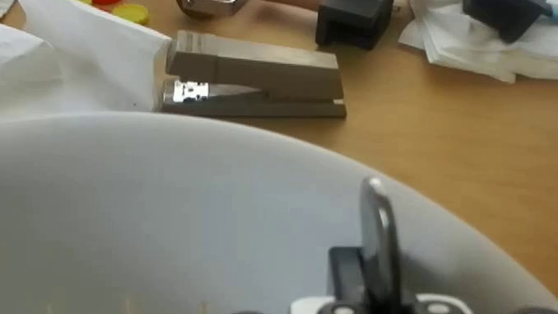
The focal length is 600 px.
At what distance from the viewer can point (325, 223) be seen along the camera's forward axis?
177mm

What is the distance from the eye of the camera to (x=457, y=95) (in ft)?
1.618

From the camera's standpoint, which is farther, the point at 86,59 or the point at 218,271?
the point at 86,59

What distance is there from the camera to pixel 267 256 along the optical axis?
0.597ft

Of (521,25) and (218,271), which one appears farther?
(521,25)

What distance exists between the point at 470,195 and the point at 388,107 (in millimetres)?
103

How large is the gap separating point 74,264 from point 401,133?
311mm

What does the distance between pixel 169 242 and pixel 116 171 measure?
2.8 cm

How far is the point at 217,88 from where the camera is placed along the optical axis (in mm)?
446

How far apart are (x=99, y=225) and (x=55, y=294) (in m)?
0.026

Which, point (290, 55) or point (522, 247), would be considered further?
point (290, 55)

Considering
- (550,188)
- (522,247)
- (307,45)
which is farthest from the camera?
(307,45)

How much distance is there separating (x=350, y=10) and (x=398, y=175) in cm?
15.9

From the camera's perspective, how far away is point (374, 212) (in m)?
0.145

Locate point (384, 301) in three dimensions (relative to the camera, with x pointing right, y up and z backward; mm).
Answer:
(22, -30, -124)

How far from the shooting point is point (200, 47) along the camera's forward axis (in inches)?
16.87

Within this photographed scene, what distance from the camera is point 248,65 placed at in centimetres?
43.1

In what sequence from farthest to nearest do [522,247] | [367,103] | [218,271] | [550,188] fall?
[367,103] > [550,188] > [522,247] > [218,271]

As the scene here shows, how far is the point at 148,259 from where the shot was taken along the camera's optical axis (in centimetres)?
18.8

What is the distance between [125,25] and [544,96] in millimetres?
337

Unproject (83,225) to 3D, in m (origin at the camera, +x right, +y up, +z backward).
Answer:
(-0.061, -0.021, -0.185)

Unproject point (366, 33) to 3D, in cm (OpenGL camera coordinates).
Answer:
(7.4, 10.4, -52.4)

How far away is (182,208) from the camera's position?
0.187m
